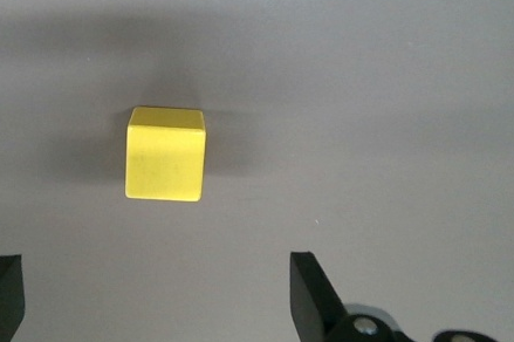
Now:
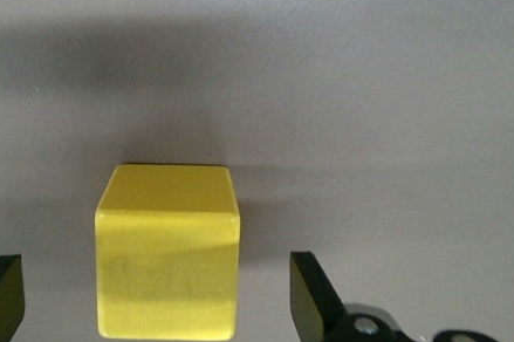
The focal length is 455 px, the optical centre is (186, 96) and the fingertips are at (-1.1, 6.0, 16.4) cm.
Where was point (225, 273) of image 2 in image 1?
[197, 162]
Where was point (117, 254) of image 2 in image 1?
[138, 151]
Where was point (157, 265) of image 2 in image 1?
[160, 158]
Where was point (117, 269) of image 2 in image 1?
[138, 159]
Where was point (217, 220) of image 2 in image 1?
[193, 133]
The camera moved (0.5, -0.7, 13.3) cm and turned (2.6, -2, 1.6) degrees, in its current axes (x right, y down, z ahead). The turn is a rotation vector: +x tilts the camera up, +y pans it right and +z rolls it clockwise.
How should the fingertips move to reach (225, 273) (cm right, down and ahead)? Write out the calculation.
In image 1: (197, 162)
Lens distortion: small
Corrected for the turn = (197, 162) rotated by (-2.6, 2, -1.6) degrees = (215, 183)
Disparity in y = 183 − 273 = -90 px
Pixels from centre = 183 − 96 = 87 px
Depth = (focal length × move down − pixels from centre × move ahead) ÷ disparity = (455 × (-0.7) − 87 × 13.3) ÷ (-90) = (-318.5 − 1157.1) ÷ (-90) = -1475.6 ÷ (-90) = 16.4 cm
Right of the camera = (x − centre x) × depth ÷ focal length = (225 − 186) × 16.4 ÷ 455 = 1.4 cm
Down from the camera = (y − centre y) × depth ÷ focal length = (273 − 96) × 16.4 ÷ 455 = 6.4 cm
Offset = (right, down, depth) − fingertips = (1.4, 6.4, 16.4) − (-1.1, 6.0, 16.4) = (2.5, 0.4, 0.0) cm
Would closing now pinch that exact spot? maybe
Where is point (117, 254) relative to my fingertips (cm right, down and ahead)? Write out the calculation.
In image 1: (138, 151)
Lens distortion: small
Corrected for the turn = (138, 151) rotated by (-2.6, 2, -1.6) degrees = (156, 173)
Disparity in y = 173 − 254 = -81 px
Pixels from centre = 173 − 96 = 77 px
Depth = (focal length × move down − pixels from centre × move ahead) ÷ disparity = (455 × (-0.7) − 77 × 13.3) ÷ (-81) = (-318.5 − 1024.1) ÷ (-81) = -1342.6 ÷ (-81) = 16.6 cm
Right of the camera = (x − centre x) × depth ÷ focal length = (117 − 186) × 16.6 ÷ 455 = -2.5 cm
Down from the camera = (y − centre y) × depth ÷ focal length = (254 − 96) × 16.6 ÷ 455 = 5.8 cm
Offset = (right, down, depth) − fingertips = (-2.5, 5.8, 16.6) − (-1.1, 6.0, 16.4) = (-1.4, -0.2, 0.2) cm
Would closing now pinch that exact spot? yes
